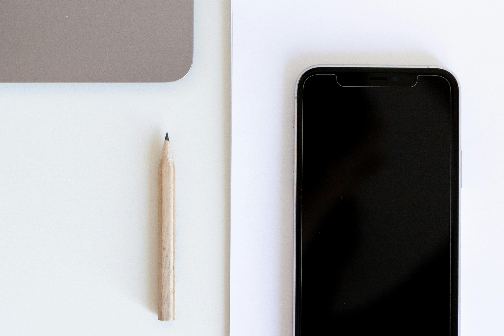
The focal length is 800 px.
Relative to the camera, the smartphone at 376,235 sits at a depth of 361 mm.
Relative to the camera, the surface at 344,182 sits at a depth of 360 mm.
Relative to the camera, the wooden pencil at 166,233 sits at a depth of 360 mm.
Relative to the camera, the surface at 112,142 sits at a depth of 369 mm.
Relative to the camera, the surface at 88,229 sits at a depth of 368 mm.
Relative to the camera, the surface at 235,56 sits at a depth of 366 mm.
